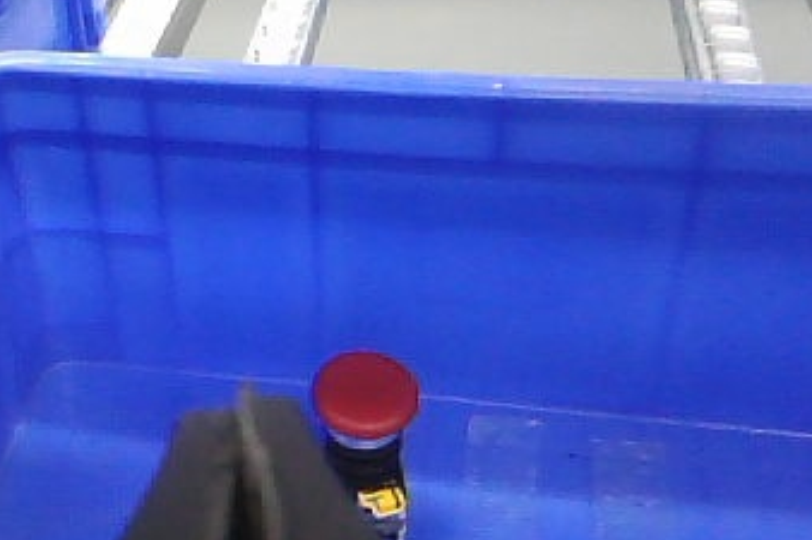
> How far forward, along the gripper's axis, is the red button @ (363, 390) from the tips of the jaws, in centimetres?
To be level with the red button @ (363, 390), the gripper must still advance 26.7 centimetres.
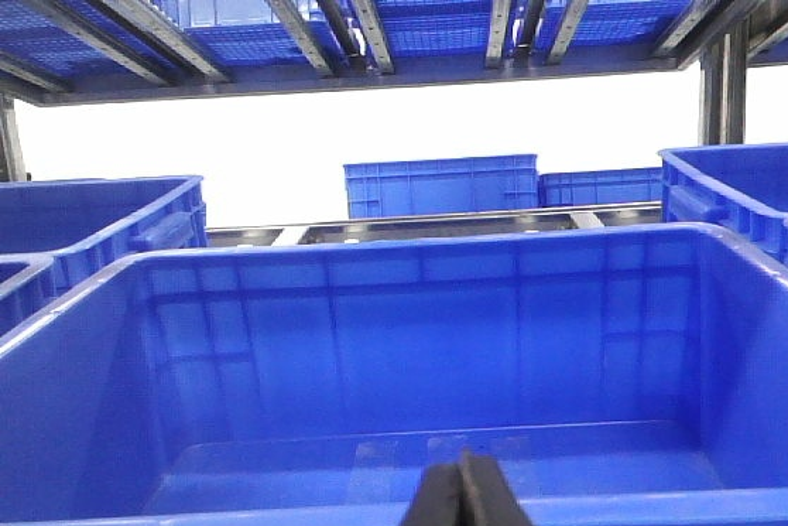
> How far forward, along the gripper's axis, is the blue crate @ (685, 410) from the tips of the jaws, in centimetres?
To be level with the blue crate @ (685, 410), the gripper must still advance 37.1 centimetres.
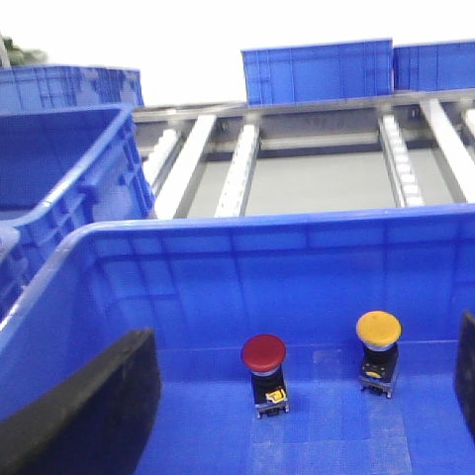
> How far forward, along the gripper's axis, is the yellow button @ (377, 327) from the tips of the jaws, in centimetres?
To be level with the yellow button @ (377, 327), the gripper must still advance 26.4 centimetres.
